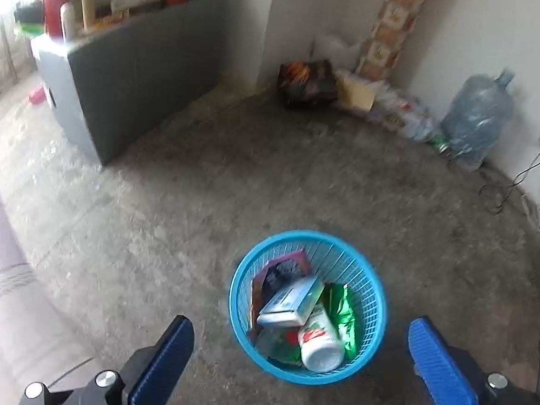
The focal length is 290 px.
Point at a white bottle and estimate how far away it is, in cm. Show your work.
Position in the image: (322, 343)
Endpoints: (299, 347), (338, 332)
Apparent span = √((338 - 299)² + (347 - 332)²) = 42 px
True span ≈ 6.4 cm
Depth = focal length × true span / apparent span = 290 × 6.4 / 42 = 44.2 cm
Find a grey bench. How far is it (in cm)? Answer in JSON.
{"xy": [119, 83], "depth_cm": 58.3}
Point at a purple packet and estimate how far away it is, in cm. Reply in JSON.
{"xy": [281, 273], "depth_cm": 51.5}
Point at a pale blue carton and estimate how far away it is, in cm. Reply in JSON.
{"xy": [291, 301], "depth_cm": 47.4}
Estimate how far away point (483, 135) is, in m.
0.98
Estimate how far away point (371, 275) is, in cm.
48.4
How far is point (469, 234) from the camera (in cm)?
91.1
